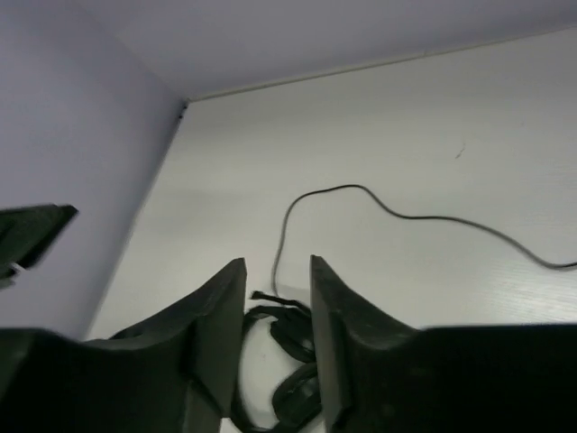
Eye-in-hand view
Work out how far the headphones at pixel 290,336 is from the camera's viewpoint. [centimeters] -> 41.9 centimeters.
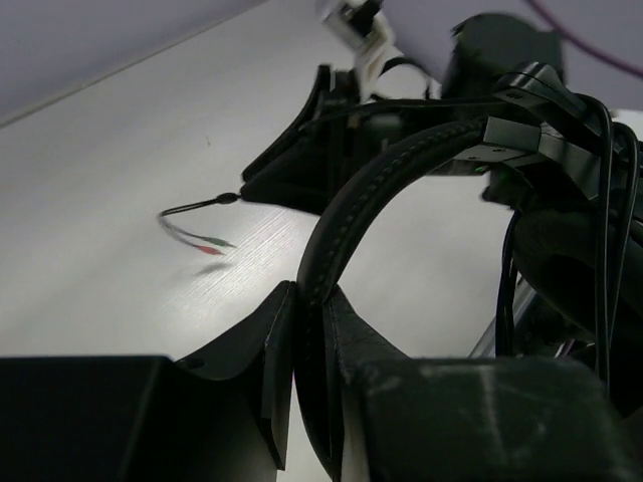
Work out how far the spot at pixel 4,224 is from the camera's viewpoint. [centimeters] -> 49.4 centimeters.
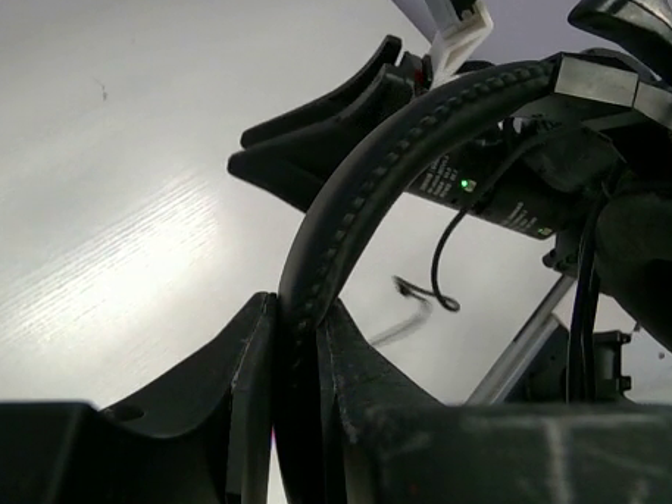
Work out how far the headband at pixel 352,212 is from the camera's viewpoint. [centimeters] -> 12.5 centimeters.
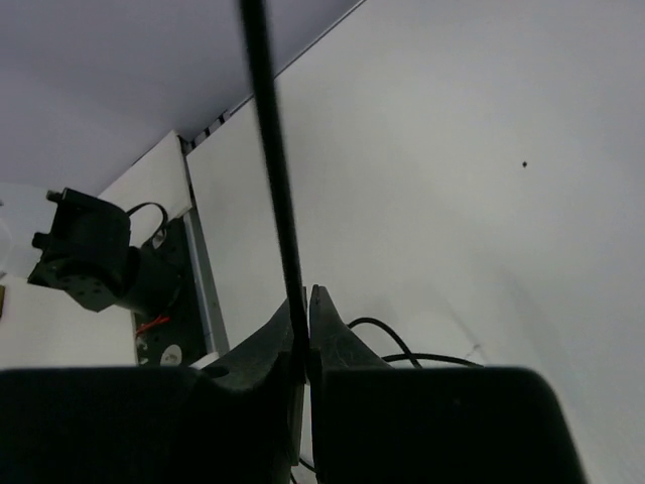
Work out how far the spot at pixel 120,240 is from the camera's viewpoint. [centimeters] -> 35.7 centimeters.
